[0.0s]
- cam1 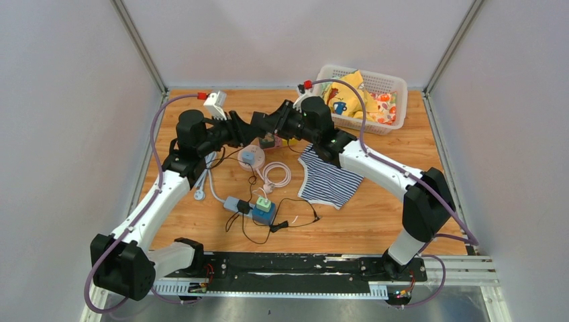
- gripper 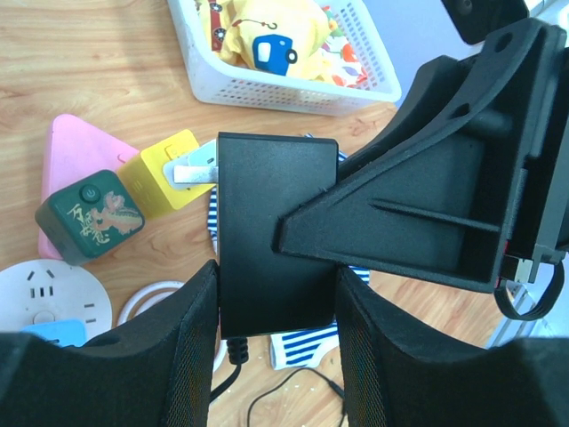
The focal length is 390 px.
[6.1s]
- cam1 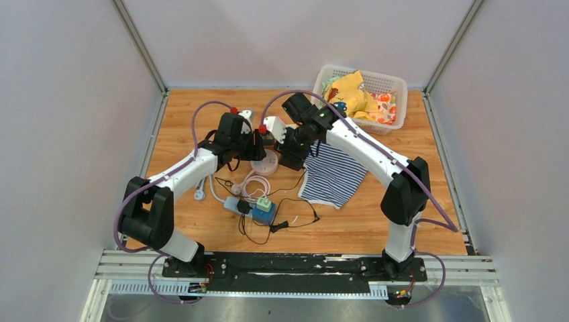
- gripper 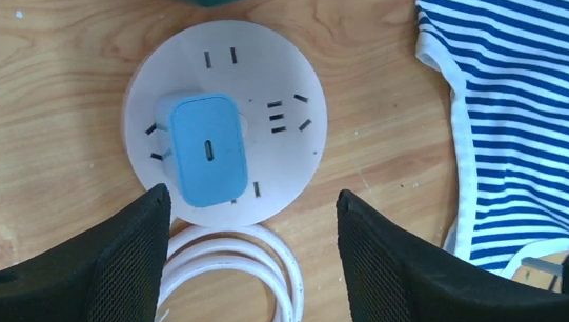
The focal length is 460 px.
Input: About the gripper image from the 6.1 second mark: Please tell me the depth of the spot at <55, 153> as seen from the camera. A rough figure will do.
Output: approx. 8 inches
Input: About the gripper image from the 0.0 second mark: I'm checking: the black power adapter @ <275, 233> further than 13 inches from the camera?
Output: no
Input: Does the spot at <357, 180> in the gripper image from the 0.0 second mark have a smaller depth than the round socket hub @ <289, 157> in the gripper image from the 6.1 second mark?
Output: yes
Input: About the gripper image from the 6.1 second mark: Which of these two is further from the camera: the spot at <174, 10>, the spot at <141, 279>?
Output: the spot at <174, 10>
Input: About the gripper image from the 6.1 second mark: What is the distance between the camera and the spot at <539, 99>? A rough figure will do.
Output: approx. 12 inches
